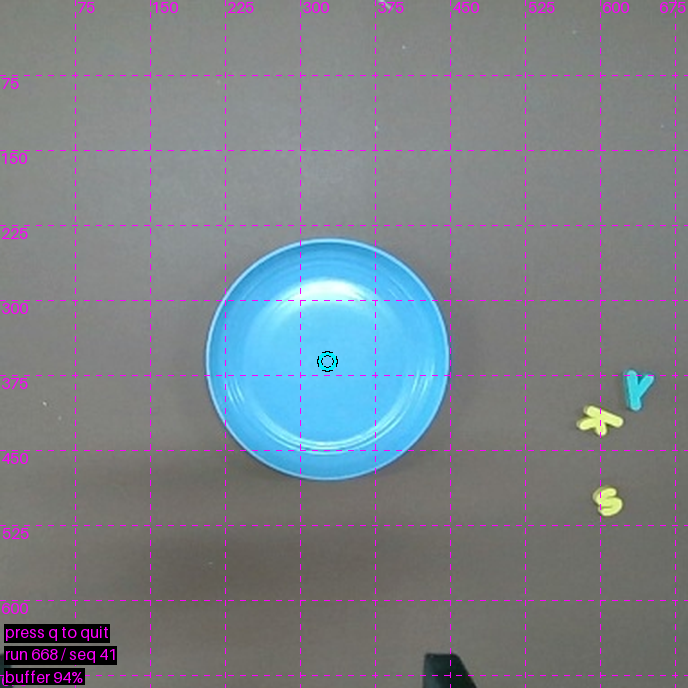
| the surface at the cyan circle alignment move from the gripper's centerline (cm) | 6.3 to the right and 6.2 up |
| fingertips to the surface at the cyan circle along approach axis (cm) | 42.8 |
